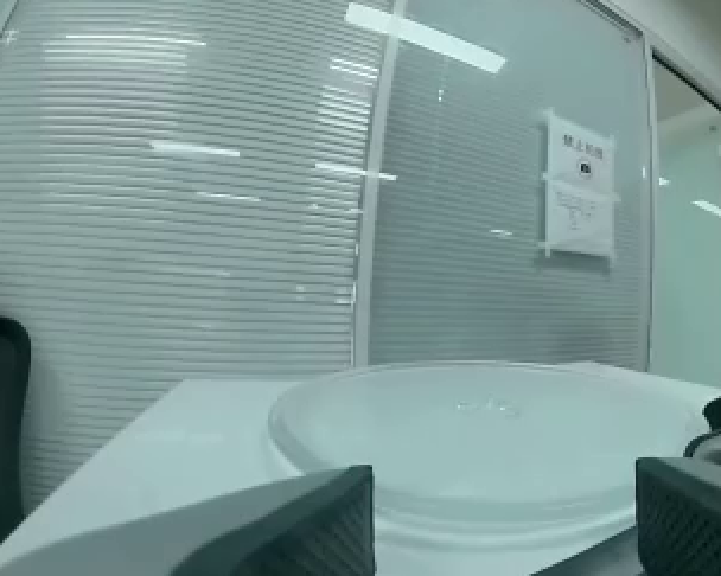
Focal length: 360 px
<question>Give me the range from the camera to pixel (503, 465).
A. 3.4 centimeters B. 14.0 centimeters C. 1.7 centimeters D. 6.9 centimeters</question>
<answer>B</answer>
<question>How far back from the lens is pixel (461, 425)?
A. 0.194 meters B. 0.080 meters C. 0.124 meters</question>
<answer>A</answer>
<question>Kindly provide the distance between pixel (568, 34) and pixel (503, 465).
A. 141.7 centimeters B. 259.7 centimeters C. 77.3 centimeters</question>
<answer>A</answer>
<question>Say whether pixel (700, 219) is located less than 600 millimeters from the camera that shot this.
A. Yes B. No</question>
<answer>B</answer>
